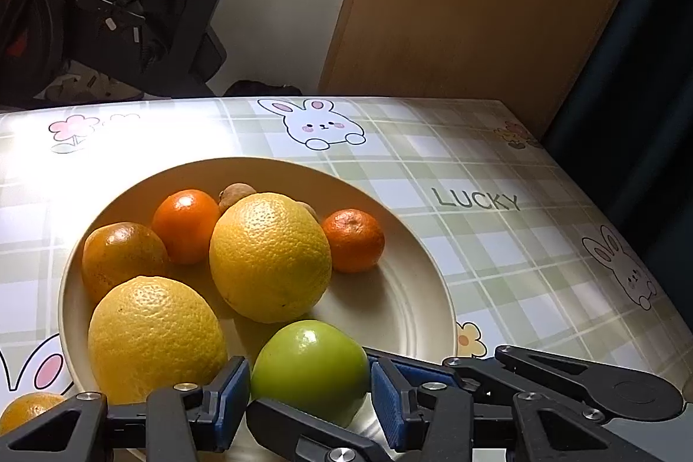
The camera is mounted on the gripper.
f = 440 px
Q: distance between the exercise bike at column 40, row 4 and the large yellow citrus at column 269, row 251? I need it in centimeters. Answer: 96.8
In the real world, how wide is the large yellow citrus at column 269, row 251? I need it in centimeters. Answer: 5.2
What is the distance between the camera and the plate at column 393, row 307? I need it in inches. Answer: 9.3
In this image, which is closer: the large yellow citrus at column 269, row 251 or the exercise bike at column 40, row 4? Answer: large yellow citrus
